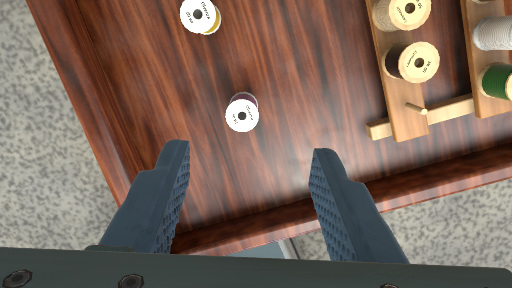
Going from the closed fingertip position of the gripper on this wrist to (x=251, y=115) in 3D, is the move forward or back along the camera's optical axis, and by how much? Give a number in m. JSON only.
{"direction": "forward", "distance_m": 0.144}

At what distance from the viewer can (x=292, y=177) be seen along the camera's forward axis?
0.377 metres

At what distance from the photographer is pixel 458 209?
1.115 metres

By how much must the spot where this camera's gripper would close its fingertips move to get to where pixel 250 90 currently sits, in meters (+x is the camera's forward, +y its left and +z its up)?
(0.188, 0.003, 0.062)

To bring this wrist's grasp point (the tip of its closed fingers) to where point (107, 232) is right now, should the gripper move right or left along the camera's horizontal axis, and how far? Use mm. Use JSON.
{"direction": "left", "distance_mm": 39}

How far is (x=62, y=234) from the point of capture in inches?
44.44

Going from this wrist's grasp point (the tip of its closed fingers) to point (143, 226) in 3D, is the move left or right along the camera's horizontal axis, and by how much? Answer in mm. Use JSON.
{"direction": "left", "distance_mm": 30}

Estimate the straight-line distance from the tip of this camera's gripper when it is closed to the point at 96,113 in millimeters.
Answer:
195

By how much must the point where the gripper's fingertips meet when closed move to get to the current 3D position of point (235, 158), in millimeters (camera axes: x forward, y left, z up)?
(207, 19, -6)

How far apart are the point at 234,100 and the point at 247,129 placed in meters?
0.029

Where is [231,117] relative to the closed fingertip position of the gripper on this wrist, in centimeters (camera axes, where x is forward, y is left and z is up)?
(14.4, 1.9, 3.2)

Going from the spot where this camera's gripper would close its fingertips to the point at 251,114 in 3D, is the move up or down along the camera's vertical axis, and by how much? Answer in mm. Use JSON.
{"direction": "up", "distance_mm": 34}

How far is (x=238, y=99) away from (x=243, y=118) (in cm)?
2.0

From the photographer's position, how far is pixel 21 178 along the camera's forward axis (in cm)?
107.6

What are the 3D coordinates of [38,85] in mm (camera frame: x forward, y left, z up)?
(1000, 613, 165)

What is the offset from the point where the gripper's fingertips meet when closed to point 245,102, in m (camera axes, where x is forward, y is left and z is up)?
(0.141, 0.007, 0.044)

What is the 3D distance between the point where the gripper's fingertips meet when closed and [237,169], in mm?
212

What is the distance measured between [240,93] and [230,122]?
0.051 metres

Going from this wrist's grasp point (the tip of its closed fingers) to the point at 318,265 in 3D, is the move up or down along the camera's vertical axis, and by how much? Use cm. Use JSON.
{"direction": "down", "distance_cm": 1.7}

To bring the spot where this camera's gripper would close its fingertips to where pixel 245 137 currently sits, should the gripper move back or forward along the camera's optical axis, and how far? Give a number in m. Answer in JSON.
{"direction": "forward", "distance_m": 0.201}
